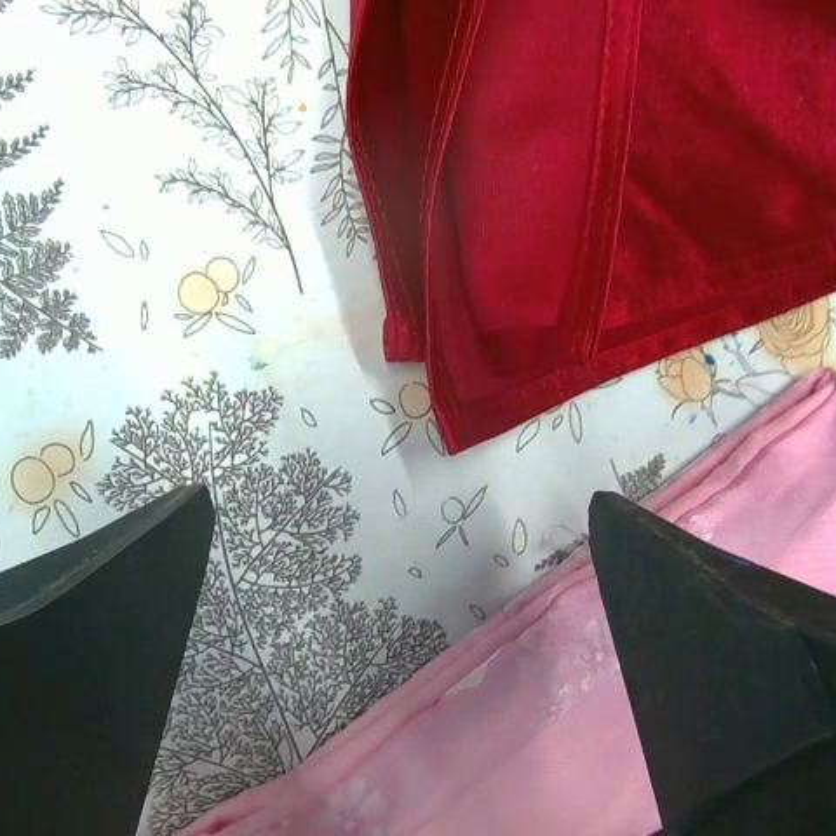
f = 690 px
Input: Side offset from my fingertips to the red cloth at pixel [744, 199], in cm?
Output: 9.8 cm to the right.
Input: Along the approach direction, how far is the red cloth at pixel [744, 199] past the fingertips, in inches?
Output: 3.6 in.
